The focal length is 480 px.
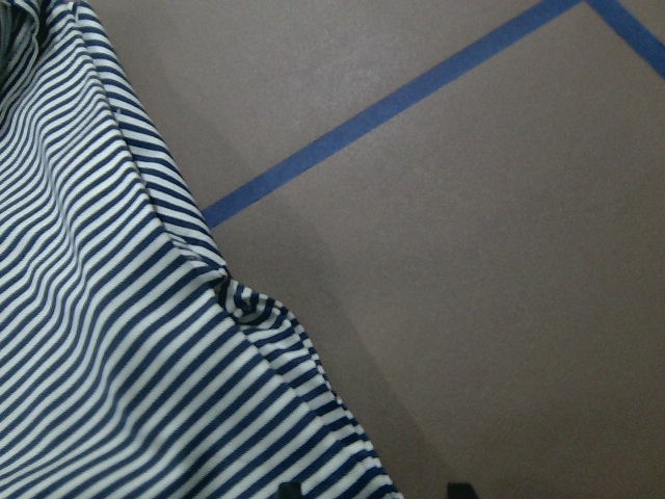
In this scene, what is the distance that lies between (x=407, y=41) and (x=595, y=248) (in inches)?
4.58

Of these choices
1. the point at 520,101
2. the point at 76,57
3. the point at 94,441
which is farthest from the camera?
the point at 76,57

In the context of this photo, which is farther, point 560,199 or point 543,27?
point 543,27

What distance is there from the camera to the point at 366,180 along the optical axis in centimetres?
19.5

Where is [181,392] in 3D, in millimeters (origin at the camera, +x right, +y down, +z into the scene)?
(-50, 48, 158)

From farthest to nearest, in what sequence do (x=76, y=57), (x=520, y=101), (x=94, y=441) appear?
(x=76, y=57) > (x=520, y=101) > (x=94, y=441)

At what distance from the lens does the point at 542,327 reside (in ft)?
0.549

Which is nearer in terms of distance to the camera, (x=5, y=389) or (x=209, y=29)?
(x=5, y=389)

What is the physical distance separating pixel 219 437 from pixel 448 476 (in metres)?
0.077

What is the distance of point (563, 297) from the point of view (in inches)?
6.64

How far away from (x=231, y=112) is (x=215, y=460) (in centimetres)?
14.4

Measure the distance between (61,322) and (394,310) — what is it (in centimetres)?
12.5

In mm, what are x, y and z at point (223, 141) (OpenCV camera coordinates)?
(-49, -47, 214)

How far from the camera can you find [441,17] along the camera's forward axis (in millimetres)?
211

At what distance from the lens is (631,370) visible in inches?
6.25

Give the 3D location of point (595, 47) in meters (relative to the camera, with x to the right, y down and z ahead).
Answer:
(0.105, -0.081, 0.192)

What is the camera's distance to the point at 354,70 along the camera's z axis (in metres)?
0.211

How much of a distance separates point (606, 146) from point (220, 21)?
0.595 feet

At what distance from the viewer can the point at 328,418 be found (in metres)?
0.163

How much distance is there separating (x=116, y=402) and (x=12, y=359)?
56 millimetres

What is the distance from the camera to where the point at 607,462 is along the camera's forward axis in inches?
6.04

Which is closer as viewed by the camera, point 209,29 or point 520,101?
point 520,101

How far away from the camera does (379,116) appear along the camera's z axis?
20.2 cm
